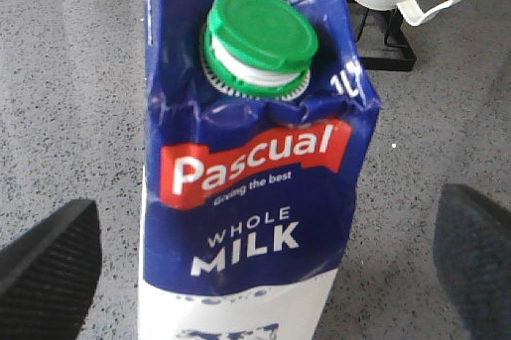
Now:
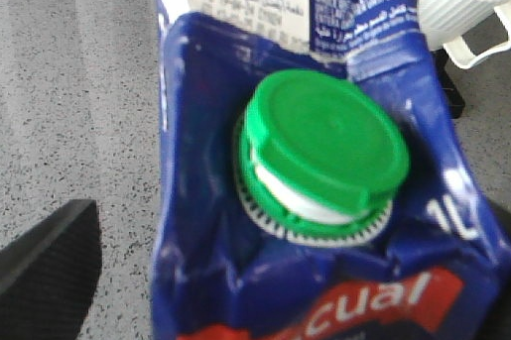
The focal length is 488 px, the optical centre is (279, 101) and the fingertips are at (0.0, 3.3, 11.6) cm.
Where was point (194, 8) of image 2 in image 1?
out of view
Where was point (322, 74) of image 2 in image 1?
out of view
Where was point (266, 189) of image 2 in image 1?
[221, 63]
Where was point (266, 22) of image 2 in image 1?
out of view
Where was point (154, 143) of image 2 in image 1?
[135, 89]
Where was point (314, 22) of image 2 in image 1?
out of view
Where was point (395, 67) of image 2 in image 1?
out of view
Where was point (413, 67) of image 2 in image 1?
out of view
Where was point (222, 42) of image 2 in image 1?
out of view
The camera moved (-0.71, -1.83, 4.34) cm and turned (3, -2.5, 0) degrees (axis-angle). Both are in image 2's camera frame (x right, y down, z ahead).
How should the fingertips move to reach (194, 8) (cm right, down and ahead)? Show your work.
In image 1: out of view, so can't triangulate
Depth by eye ≈ 10.2 cm
Right of the camera = (x − centre x) × depth / focal length = (194 − 279) × 10.2 / 488 = -1.8 cm
Down from the camera = (y − centre y) × depth / focal length = (8 − 101) × 10.2 / 488 = -1.9 cm
Offset = (right, down, depth) − fingertips = (-1.8, -1.9, 10.2) − (0.0, 3.3, 11.6) = (-1.8, -5.2, -1.4) cm
Between the fingers? no
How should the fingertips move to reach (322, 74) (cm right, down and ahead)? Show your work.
In image 1: out of view, so can't triangulate
Depth by eye ≈ 9.8 cm
Right of the camera = (x − centre x) × depth / focal length = (322 − 279) × 9.8 / 488 = 0.9 cm
Down from the camera = (y − centre y) × depth / focal length = (74 − 101) × 9.8 / 488 = -0.5 cm
Offset = (right, down, depth) − fingertips = (0.9, -0.5, 9.8) − (0.0, 3.3, 11.6) = (0.9, -3.8, -1.8) cm
Between the fingers? no
